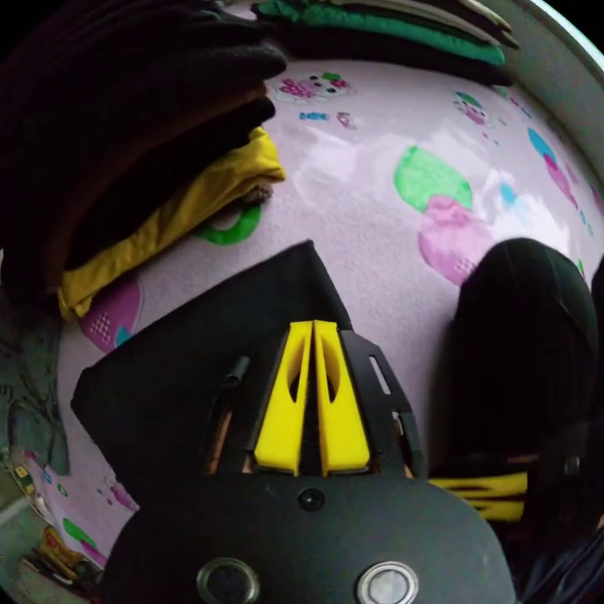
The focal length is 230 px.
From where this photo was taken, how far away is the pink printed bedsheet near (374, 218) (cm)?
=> ~23.3 cm
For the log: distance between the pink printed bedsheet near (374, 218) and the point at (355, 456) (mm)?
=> ~232 mm
